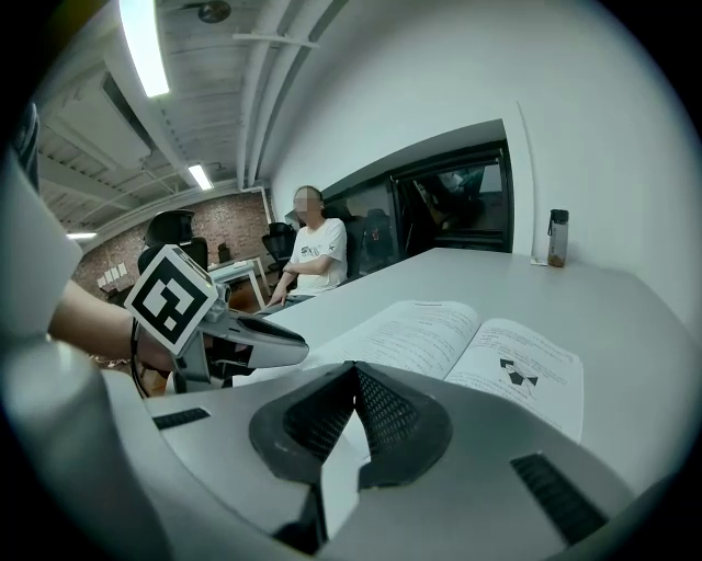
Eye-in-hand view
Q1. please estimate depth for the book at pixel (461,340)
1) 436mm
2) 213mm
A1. 2

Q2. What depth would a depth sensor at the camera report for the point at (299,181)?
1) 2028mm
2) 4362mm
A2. 1

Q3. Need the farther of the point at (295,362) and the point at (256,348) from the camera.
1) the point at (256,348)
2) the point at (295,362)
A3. 2

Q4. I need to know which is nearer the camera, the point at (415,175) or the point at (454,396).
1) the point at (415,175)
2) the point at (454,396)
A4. 2

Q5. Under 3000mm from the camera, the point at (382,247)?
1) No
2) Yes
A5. 2

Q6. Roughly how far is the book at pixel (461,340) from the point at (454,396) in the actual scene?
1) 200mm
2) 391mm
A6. 1

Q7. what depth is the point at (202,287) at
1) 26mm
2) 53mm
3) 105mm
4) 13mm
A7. 3

